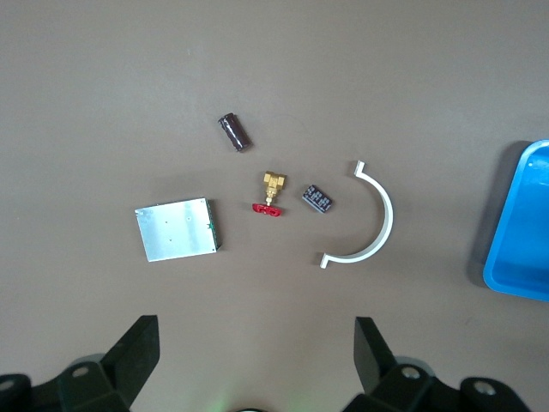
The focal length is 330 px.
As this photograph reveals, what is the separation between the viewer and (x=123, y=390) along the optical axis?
0.118 metres

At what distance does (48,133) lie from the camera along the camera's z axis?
60.3 centimetres

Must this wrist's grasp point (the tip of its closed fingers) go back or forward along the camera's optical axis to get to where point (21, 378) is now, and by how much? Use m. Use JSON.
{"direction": "back", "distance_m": 0.065}

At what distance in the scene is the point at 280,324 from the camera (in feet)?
2.117

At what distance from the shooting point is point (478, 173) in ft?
1.861

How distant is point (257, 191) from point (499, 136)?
1.381ft

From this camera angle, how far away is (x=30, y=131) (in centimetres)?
60.4

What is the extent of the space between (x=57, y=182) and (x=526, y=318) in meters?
0.910

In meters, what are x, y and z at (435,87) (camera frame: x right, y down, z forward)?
(0.261, -0.201, 0.546)

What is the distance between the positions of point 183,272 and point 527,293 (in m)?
0.616

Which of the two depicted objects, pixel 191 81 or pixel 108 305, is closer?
pixel 191 81

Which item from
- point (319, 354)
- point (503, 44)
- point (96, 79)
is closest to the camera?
point (503, 44)

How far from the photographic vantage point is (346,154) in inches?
22.67

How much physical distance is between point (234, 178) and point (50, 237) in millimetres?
384

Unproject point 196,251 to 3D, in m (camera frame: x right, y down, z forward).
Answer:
(-0.144, 0.075, 0.590)

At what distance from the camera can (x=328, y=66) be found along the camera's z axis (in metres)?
0.550

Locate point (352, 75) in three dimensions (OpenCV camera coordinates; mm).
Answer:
(126, -222, 550)

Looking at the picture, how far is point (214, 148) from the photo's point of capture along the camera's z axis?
23.17 inches

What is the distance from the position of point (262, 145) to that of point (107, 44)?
1.037 feet

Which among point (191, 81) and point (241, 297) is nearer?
point (191, 81)

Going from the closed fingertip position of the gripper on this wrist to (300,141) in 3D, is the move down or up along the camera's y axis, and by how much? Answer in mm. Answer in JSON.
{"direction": "up", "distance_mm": 181}

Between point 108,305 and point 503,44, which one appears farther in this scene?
point 108,305

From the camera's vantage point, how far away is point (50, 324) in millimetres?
678

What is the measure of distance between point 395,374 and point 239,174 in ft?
1.685

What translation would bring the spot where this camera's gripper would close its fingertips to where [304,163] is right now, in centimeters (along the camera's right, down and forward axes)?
(5.7, -14.3, 41.9)

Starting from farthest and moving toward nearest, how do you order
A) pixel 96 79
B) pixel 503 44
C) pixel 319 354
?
pixel 319 354, pixel 96 79, pixel 503 44

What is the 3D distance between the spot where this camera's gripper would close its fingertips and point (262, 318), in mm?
503
